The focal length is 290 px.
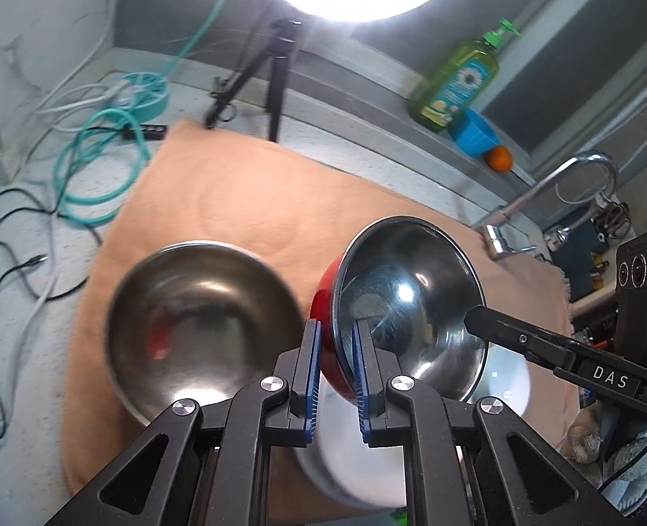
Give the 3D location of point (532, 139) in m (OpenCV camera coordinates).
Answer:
(0.591, -0.347, 0.610)

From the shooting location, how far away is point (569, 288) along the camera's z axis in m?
0.541

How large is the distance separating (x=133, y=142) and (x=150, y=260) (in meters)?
0.257

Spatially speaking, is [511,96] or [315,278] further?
[511,96]

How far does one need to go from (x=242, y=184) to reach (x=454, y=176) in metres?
0.458

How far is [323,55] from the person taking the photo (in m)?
0.461

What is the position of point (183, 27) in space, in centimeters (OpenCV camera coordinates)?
(-23.6, -37.8, 31.2)

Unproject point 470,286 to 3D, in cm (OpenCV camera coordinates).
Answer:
(9.1, 1.5, 16.3)

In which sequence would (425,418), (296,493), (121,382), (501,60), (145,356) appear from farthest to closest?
(501,60)
(296,493)
(145,356)
(121,382)
(425,418)

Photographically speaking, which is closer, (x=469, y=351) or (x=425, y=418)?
(x=425, y=418)

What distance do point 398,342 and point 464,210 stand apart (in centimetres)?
51.9

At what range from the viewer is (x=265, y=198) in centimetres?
32.2

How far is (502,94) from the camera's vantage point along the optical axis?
1.595 ft

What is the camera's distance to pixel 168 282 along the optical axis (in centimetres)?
18.9

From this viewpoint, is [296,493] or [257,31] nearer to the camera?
[296,493]

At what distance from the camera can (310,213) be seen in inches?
13.45

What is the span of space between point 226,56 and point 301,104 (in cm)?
15.9

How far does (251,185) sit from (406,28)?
0.438 m

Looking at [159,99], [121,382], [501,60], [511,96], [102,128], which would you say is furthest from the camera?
[511,96]

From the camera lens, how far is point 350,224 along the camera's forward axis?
1.184 ft

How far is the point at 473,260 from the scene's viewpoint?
445mm

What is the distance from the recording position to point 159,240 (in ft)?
0.809

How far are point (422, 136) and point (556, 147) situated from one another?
51.9 centimetres
